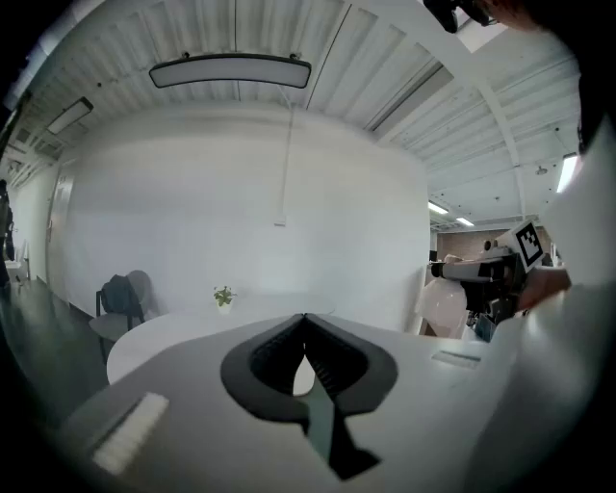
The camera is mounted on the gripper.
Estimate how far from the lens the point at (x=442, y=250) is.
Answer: about 410 cm
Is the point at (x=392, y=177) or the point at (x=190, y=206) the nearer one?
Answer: the point at (x=190, y=206)
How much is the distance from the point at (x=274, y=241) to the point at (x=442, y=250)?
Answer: about 592 cm
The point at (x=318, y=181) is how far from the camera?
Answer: about 126 cm
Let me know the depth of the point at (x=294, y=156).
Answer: about 121 cm
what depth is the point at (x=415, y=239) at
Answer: about 159 cm
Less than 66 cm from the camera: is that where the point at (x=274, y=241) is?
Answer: no
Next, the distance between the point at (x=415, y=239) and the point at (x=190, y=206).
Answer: about 242 cm
